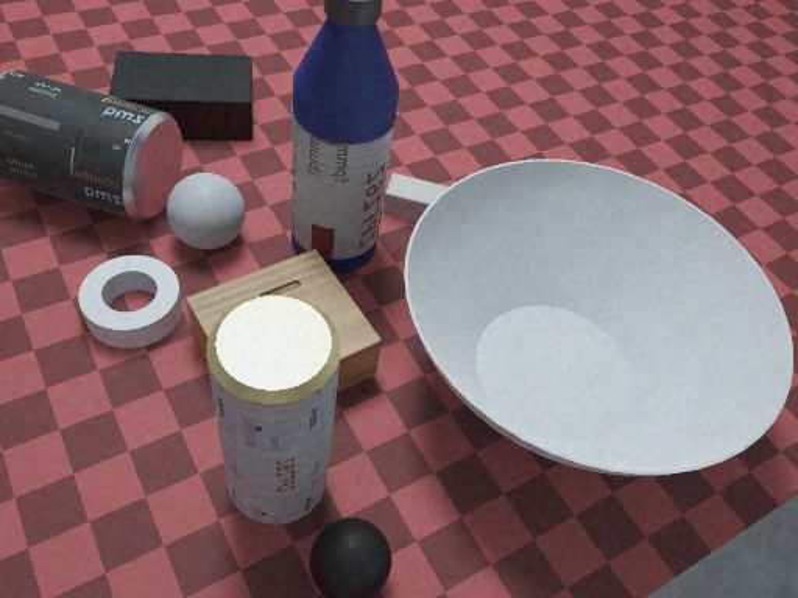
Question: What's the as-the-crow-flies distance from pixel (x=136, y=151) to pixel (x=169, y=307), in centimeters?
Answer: around 9.9 cm

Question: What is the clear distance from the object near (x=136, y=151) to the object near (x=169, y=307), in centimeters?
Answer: around 3.0 cm

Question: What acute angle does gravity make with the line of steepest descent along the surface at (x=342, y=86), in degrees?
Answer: around 24 deg

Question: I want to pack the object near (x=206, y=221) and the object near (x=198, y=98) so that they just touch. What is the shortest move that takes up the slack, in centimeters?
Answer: around 7.6 cm

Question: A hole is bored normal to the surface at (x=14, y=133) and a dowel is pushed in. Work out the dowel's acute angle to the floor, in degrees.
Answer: around 41 deg

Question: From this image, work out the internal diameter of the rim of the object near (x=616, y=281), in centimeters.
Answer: around 21.0 cm

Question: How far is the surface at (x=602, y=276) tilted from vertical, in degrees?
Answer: around 38 deg

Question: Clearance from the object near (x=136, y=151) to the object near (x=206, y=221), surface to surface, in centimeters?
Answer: around 1.4 cm

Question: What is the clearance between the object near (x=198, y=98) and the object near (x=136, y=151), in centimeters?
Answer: around 1.5 cm

